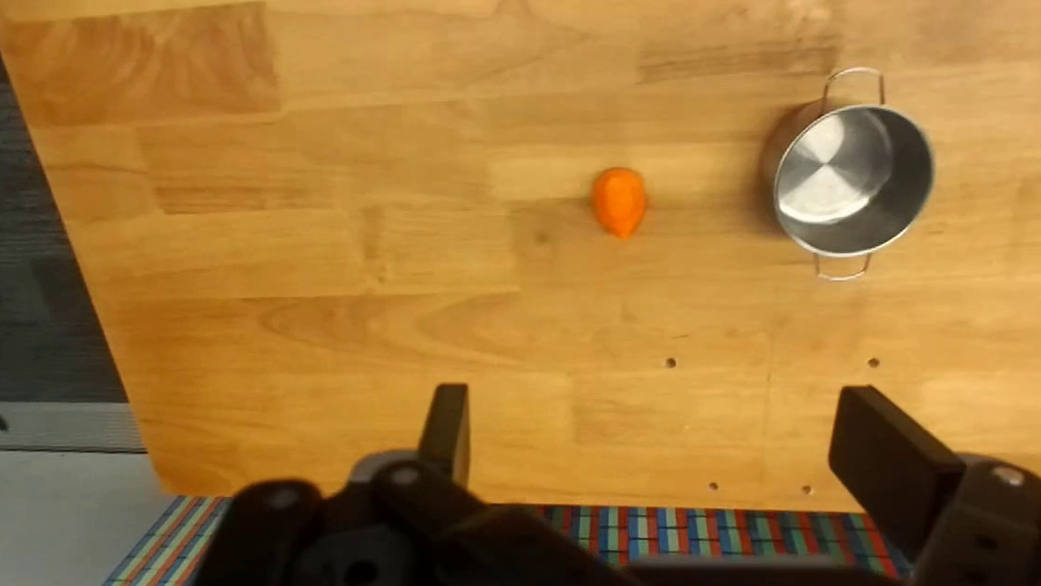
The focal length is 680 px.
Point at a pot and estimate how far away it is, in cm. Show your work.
Pixel: (848, 151)
Opposite edges: (800, 108), (898, 238)
Apparent size = √((898 - 800)² + (238 - 108)²) = 163 px
Physical size ≈ 10.7 cm
Depth = focal length · physical size / apparent size = 680 · 10.7 / 163 = 44.6 cm
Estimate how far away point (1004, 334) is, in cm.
52.3
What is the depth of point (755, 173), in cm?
49.7
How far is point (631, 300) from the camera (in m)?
0.554
